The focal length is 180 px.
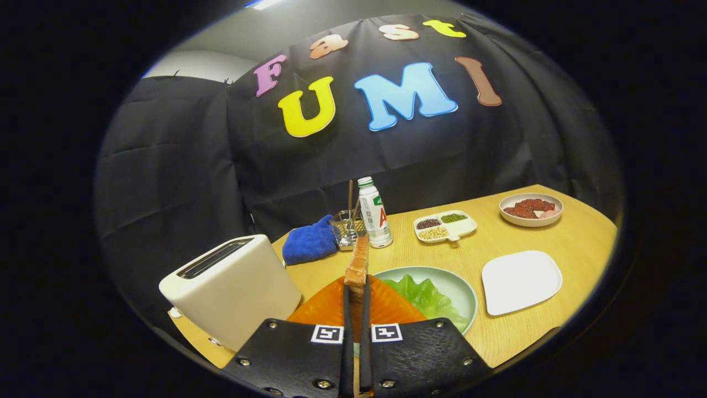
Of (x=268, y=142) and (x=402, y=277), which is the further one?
(x=268, y=142)

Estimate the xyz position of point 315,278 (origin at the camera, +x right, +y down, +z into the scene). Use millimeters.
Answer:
(-99, 188, 371)

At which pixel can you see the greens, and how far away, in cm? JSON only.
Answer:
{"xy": [425, 296], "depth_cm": 22.8}

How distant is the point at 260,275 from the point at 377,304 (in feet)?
0.667

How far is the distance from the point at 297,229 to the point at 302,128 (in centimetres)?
54.4

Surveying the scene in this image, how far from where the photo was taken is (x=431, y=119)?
56.9 cm

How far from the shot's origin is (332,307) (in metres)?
0.090

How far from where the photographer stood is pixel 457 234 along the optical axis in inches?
15.48

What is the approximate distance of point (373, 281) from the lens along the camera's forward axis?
0.413ft

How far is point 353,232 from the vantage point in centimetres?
50.6

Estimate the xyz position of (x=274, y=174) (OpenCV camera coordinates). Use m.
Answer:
(-0.437, -0.190, 0.858)

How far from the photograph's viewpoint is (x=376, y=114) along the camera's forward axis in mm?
631

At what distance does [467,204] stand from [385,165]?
0.360m

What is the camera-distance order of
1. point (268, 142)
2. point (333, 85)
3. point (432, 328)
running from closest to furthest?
1. point (432, 328)
2. point (333, 85)
3. point (268, 142)

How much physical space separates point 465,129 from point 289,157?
0.792 meters

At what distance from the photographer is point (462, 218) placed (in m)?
0.464

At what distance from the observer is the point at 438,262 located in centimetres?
33.1

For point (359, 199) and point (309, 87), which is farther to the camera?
point (309, 87)
